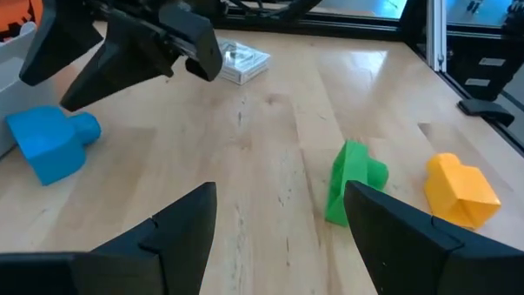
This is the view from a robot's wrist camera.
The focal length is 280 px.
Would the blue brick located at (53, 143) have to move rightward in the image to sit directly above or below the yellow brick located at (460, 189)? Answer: Yes
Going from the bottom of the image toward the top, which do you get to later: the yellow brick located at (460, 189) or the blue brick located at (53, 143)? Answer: The blue brick
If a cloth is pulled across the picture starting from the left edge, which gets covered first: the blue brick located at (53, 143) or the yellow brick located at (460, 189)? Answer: The blue brick
